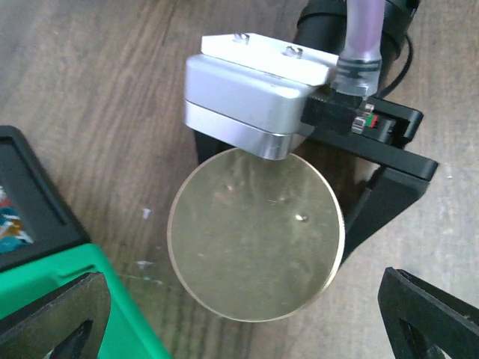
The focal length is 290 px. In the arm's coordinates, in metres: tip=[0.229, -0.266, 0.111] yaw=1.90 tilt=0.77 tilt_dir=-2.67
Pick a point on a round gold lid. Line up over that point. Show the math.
Round gold lid: at (254, 235)
Going straight down, the gripper lands at: (256, 286)
Error right in the image ~ -0.001 m
Error up in the image ~ 0.022 m
Image right, in the arm's axes = (cos(yaw), sin(yaw)) = (cos(1.90), sin(1.90)) = (-0.323, 0.946)
Image up, in the arm's axes = (-sin(yaw), cos(yaw)) = (-0.946, -0.323)
Move = error right * image right + error up * image up = -0.001 * (-0.323, 0.946) + 0.022 * (-0.946, -0.323) = (-0.020, -0.008) m
New position = tip + move = (0.229, -0.266) + (-0.020, -0.008) = (0.209, -0.274) m
Distance to move = sqrt((-0.020)**2 + (-0.008)**2) = 0.022 m
Lined up to begin with (within 0.02 m)? 0.022 >= 0.02, so no
